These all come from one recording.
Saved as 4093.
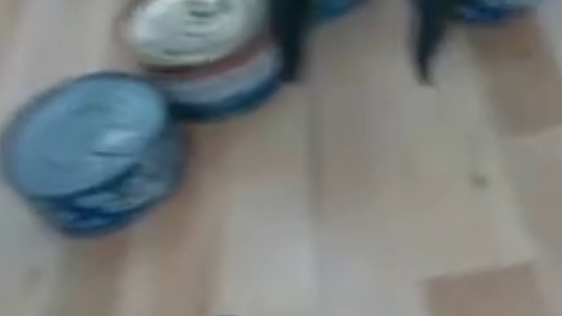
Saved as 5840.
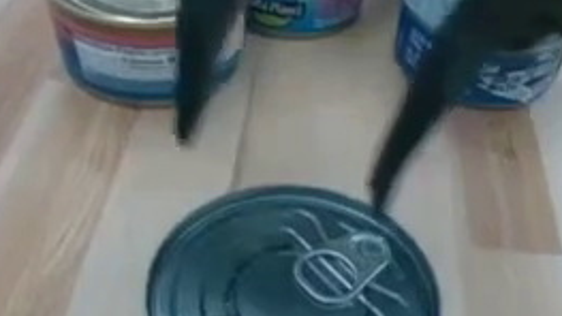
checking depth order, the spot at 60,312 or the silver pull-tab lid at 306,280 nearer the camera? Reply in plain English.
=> Between the spot at 60,312 and the silver pull-tab lid at 306,280, the one more in the foreground is the silver pull-tab lid at 306,280.
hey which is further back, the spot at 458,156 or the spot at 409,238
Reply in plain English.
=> Given the spot at 458,156 and the spot at 409,238, the farther one from the lens is the spot at 458,156.
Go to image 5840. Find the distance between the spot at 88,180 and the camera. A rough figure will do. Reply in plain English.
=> The spot at 88,180 has a depth from the camera of 27 centimetres.
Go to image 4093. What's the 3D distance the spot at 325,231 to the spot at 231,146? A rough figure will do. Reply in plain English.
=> The spot at 325,231 and the spot at 231,146 sit about 8 centimetres from each other.
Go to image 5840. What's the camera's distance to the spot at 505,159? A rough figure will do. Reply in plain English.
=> As far as I can tell, the spot at 505,159 is 30 centimetres from the camera.
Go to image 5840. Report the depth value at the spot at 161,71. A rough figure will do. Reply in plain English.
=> Seen from the camera, the spot at 161,71 lies at a depth of 30 centimetres.
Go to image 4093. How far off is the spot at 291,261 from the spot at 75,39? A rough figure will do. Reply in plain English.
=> Measured in 3D, the distance from the spot at 75,39 to the spot at 291,261 is 25 centimetres.
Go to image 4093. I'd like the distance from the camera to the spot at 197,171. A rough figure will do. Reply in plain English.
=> Looking through the camera, the spot at 197,171 is about 36 centimetres away.
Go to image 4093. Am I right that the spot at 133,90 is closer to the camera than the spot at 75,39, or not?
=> yep
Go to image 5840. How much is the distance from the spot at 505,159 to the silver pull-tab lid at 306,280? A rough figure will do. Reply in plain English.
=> Measured point to point, the spot at 505,159 and the silver pull-tab lid at 306,280 are 14 centimetres apart.
